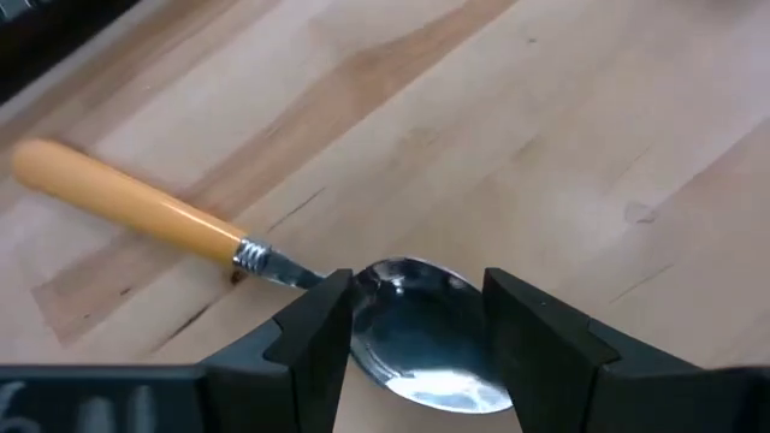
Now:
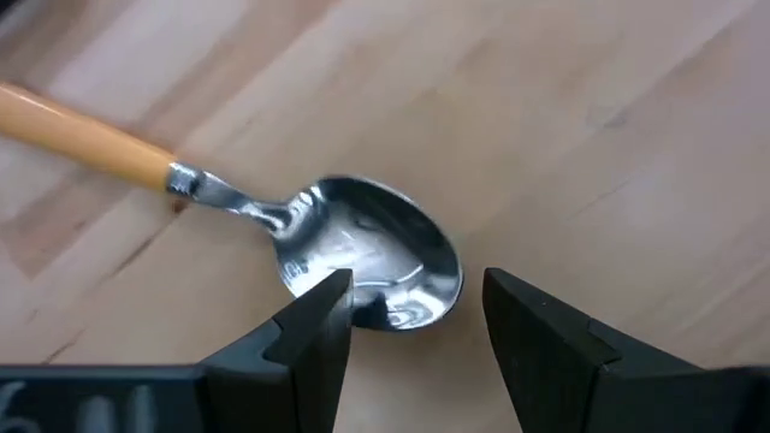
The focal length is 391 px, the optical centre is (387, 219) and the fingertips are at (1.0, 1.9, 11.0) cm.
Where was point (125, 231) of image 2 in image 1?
[177, 299]
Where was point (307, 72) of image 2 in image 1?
[368, 155]
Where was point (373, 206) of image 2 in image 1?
[430, 291]
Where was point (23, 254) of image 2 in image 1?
[60, 317]
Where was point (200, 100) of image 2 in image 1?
[258, 175]
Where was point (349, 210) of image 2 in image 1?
[409, 296]
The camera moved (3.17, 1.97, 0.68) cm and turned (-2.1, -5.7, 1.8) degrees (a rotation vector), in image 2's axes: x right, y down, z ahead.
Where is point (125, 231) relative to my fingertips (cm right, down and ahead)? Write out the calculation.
Same point in image 1: (177, 299)
Lens distortion: small
Without the rotation = (177, 299) rotated by (2.1, 5.7, -1.8) degrees = (228, 286)
Parallax in x = 228 - 125 = 103 px
Pixels from centre = 228 - 387 = -159 px
Depth = (focal length · move right - pixels from centre · move ahead) / parallax = (391 · 3.17 - (-159) · 0.68) / 103 = (1239.47 - (-108.12)) / 103 = 1347.59 / 103 = 13.1 cm
Right of the camera = (x - centre x) · depth / focal length = (125 - 387) · 13.1 / 391 = -8.8 cm
Down from the camera = (y - centre y) · depth / focal length = (231 - 219) · 13.1 / 391 = 0.4 cm
From the fingertips = (right, down, depth) - fingertips = (-8.8, 0.4, 13.1) - (1.0, 1.9, 11.0) = (-9.8, -1.5, 2.1) cm
Is that point where the fingertips would close? no
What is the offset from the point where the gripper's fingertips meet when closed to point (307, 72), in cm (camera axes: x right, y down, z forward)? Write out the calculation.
Same point in image 1: (368, 155)
Lens distortion: small
Without the rotation = (368, 155) rotated by (2.1, 5.7, -1.8) degrees = (405, 140)
Parallax in x = 405 - 307 = 98 px
Pixels from centre = 405 - 387 = 18 px
Depth = (focal length · move right - pixels from centre · move ahead) / parallax = (391 · 3.17 - 18 · 0.68) / 98 = (1239.47 - 12.24) / 98 = 1227.23 / 98 = 12.5 cm
Right of the camera = (x - centre x) · depth / focal length = (307 - 387) · 12.5 / 391 = -2.6 cm
Down from the camera = (y - centre y) · depth / focal length = (72 - 219) · 12.5 / 391 = -4.7 cm
From the fingertips = (right, down, depth) - fingertips = (-2.6, -4.7, 12.5) - (1.0, 1.9, 11.0) = (-3.6, -6.6, 1.5) cm
Is that point where the fingertips would close? no
